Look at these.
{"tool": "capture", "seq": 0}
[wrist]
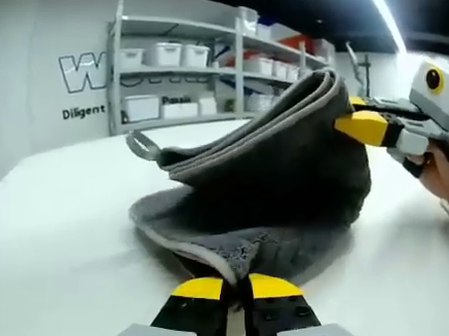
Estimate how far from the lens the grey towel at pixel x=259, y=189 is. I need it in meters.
0.20 m.
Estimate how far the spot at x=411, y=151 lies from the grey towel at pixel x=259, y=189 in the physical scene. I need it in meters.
0.15 m.
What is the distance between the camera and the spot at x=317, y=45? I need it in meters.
4.17 m.
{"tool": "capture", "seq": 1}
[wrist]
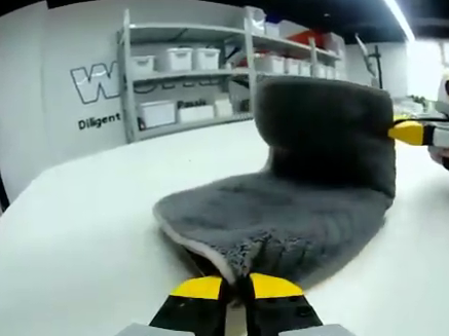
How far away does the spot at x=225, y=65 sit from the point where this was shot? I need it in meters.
2.71 m.
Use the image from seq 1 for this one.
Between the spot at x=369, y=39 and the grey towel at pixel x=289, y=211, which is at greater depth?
The spot at x=369, y=39.
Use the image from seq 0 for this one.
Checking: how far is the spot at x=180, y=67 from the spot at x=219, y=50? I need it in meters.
1.21 m.
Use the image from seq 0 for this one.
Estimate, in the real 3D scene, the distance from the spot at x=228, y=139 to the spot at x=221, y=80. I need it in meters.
3.26 m.
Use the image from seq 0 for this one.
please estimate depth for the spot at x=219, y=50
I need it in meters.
2.99 m.
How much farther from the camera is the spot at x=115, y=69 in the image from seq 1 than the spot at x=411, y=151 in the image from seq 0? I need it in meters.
2.09 m.
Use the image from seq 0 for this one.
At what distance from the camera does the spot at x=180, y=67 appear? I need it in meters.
2.10 m.
